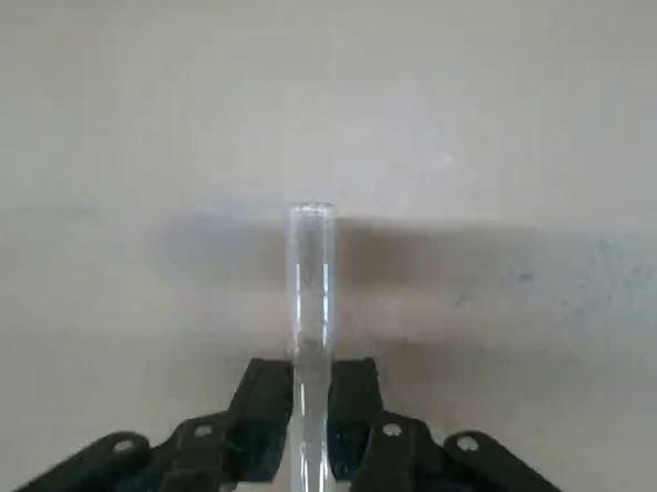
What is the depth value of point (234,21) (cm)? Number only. 20.4
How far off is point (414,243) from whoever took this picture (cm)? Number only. 20.6
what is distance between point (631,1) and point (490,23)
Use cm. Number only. 6.3
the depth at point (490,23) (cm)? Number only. 19.4
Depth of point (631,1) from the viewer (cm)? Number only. 18.8
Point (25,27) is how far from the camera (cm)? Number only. 21.3
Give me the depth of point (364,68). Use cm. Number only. 20.1
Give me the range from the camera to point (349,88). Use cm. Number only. 20.2
